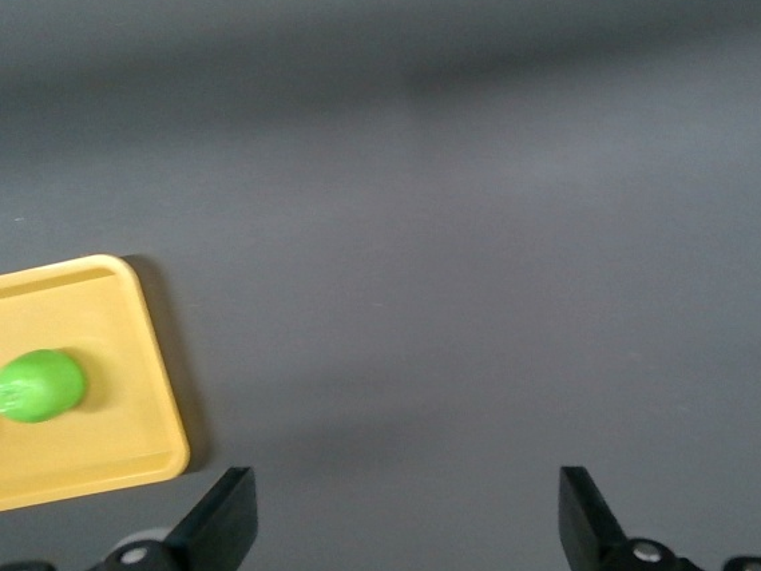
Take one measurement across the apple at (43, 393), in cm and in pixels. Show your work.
Actual size ≈ 7.9 cm
Edges: (43, 349), (43, 420)
Size in pixels = 420 − 349 = 71 px
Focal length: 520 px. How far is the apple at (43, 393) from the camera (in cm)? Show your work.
Depth = focal length × actual size / size in pixels = 520 × 7.9 / 71 = 57.9 cm
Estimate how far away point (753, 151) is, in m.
0.536
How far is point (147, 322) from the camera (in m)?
0.568
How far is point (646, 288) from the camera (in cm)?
56.6
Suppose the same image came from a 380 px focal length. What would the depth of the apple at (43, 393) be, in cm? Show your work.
Depth = focal length × actual size / size in pixels = 380 × 7.9 / 71 = 42.3 cm
